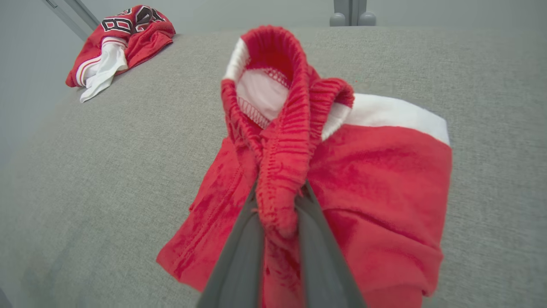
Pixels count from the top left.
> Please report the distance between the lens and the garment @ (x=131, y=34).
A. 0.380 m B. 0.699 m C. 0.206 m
A.
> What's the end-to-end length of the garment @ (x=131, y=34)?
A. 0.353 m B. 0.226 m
B.
